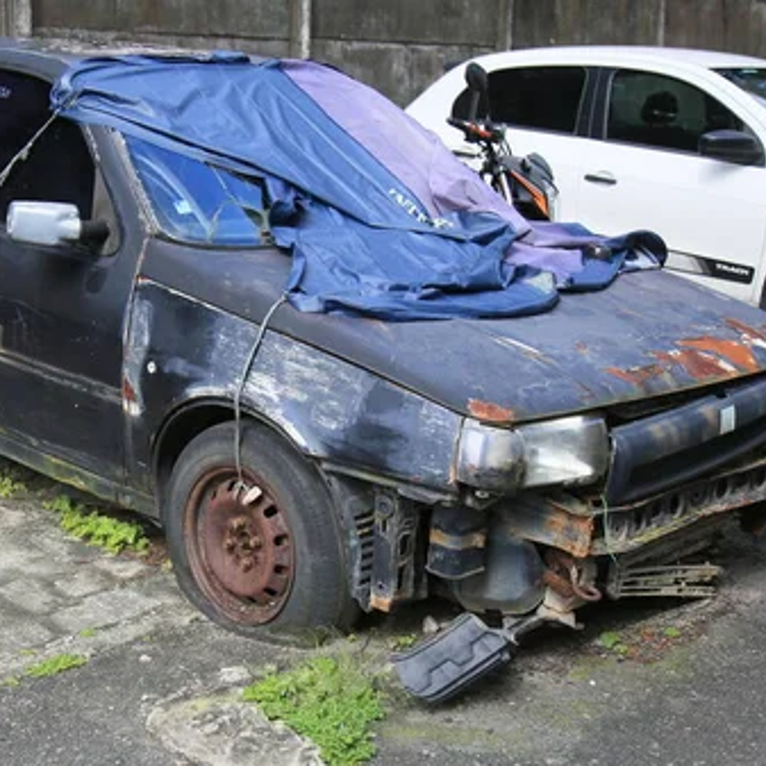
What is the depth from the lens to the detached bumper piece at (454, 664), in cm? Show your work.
Opposite edges: (404, 690), (501, 629)
True span across the line of sight ≈ 32.2 cm
Span in pixels = √((501 - 404)² + (690 - 629)²) = 115 px
Focal length ≈ 1310 px
Distance = focal length · true span / span in pixels = 1310 · 32.2 / 115 = 366.8 cm
